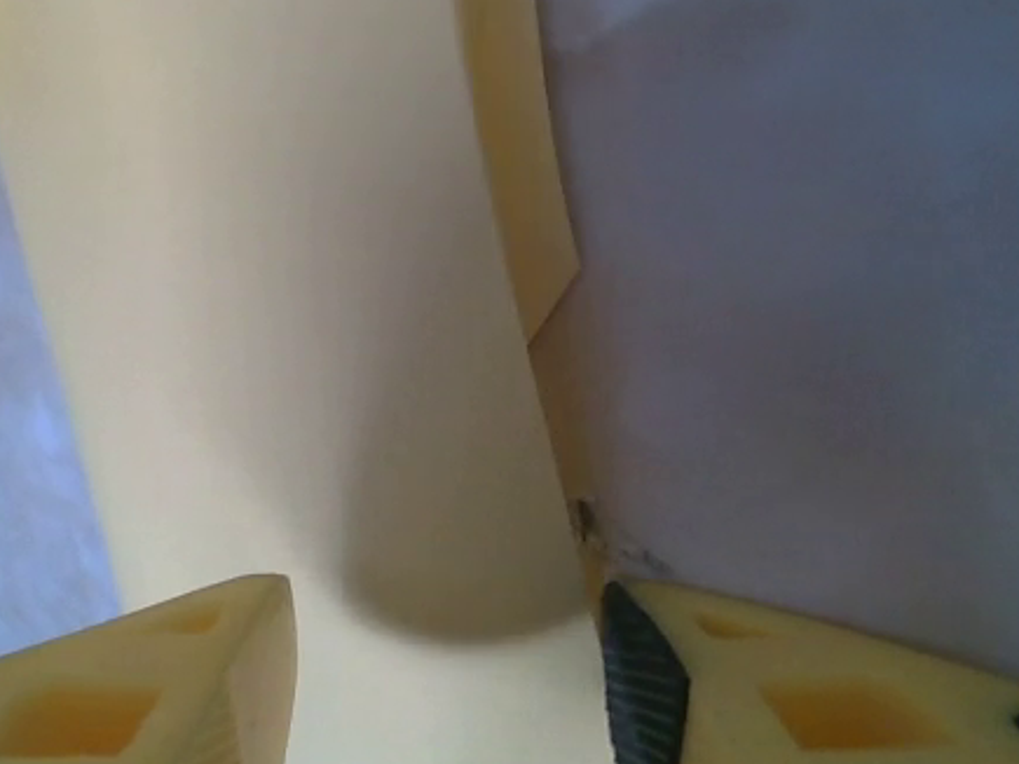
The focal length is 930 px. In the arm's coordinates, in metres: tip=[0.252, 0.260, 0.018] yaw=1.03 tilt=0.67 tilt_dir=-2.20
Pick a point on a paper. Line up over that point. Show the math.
Paper: pixel (247, 167)
Spot straight below the gripper: (508, 573)
Gap right in the image ~ -0.035 m
Gap up in the image ~ 0.039 m
Image right, in the arm's axes = (cos(yaw), sin(yaw)) = (cos(1.03), sin(1.03)) = (0.515, 0.857)
Image up, in the arm's axes = (-sin(yaw), cos(yaw)) = (-0.857, 0.515)
Move = gap right * image right + gap up * image up = -0.035 * (0.515, 0.857) + 0.039 * (-0.857, 0.515) = (-0.051, -0.010) m
Goal = tip + move = (0.252, 0.260) + (-0.051, -0.010) = (0.201, 0.250) m
Distance to move = sqrt((-0.051)**2 + (-0.010)**2) = 0.052 m
Lined up to begin with (within 0.02 m)? 0.052 >= 0.02, so no
